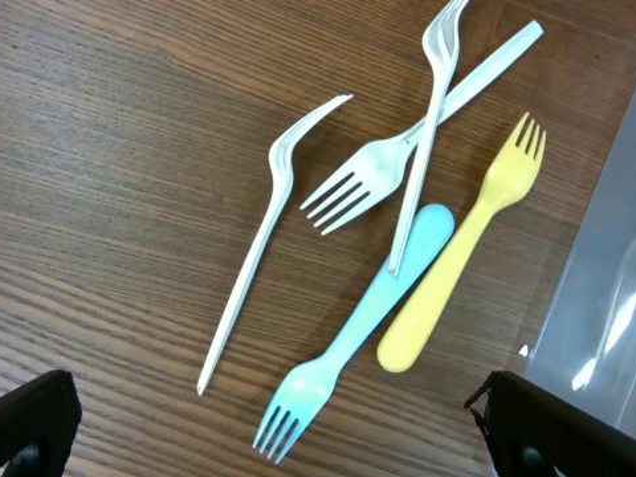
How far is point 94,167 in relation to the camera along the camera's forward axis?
0.206 metres

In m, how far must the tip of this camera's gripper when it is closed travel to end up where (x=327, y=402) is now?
0.147

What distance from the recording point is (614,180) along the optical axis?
25.9 cm

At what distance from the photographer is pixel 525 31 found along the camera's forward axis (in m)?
0.245

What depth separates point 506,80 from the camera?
0.246 m

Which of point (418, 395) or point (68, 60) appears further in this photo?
point (418, 395)

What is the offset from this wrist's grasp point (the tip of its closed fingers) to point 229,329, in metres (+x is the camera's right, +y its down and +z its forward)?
(-0.037, 0.013, 0.124)

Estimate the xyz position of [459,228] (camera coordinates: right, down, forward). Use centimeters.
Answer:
(7.6, -0.5, 24.0)

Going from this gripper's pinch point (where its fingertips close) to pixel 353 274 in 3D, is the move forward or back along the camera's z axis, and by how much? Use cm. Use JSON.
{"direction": "forward", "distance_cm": 13.7}

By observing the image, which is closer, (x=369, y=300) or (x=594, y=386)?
(x=369, y=300)

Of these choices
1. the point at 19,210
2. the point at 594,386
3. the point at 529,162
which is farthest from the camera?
the point at 594,386

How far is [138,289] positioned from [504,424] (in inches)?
6.96

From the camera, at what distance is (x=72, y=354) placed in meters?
0.206

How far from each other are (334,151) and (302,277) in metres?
0.068

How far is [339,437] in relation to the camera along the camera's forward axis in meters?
0.232

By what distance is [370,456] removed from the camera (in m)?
0.236

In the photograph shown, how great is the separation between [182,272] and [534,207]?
19.7 centimetres

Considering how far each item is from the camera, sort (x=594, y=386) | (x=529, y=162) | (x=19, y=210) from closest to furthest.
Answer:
(x=19, y=210) → (x=529, y=162) → (x=594, y=386)

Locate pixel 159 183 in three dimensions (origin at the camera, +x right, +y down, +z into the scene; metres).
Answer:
(-0.080, -0.028, 0.212)

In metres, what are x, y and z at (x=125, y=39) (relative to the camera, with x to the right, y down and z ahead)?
(-0.097, -0.100, 0.208)

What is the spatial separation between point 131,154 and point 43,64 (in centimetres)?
6.1

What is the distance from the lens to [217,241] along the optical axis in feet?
0.716

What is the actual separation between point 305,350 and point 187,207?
9.7cm

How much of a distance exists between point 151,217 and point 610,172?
257 mm

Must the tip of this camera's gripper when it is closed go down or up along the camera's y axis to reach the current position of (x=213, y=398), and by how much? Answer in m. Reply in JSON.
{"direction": "down", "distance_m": 0.049}

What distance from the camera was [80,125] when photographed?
20.4 centimetres

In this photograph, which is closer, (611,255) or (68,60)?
(68,60)
